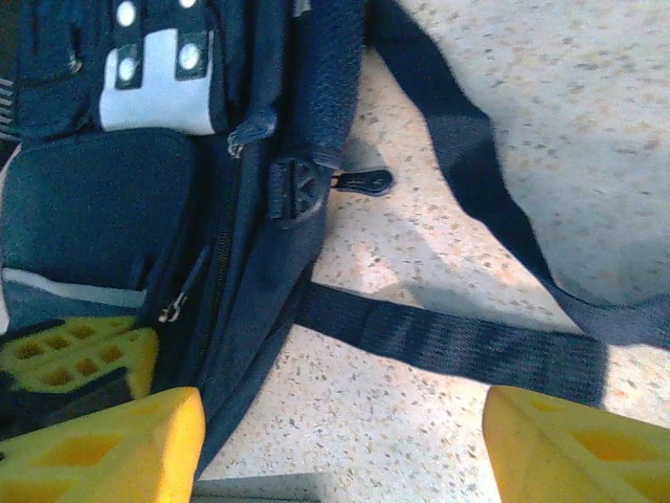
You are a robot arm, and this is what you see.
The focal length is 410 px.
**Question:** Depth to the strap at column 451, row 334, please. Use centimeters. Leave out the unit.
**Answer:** 16.9

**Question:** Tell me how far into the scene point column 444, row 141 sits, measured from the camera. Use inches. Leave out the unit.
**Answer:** 6.9

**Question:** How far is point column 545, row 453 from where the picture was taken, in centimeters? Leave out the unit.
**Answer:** 6.6

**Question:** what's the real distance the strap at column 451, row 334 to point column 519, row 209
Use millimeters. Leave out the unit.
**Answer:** 57

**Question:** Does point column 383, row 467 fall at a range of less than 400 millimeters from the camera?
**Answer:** Yes.

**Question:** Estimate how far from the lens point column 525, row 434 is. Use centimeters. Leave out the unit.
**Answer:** 7.4

